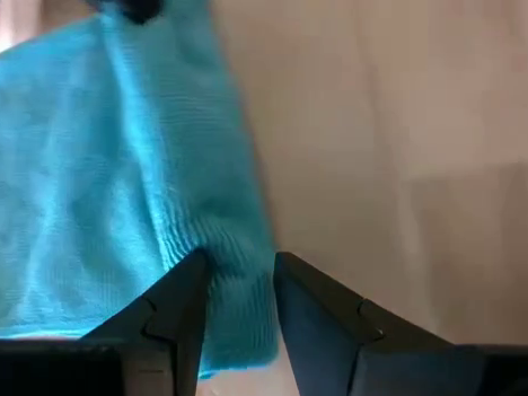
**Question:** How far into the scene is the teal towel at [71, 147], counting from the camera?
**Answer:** 16.3 centimetres from the camera.

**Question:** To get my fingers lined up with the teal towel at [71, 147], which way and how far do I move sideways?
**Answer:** Approximately 7.4 centimetres to the left.

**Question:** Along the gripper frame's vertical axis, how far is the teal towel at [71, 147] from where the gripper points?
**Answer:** The gripper should go 2.4 centimetres up.

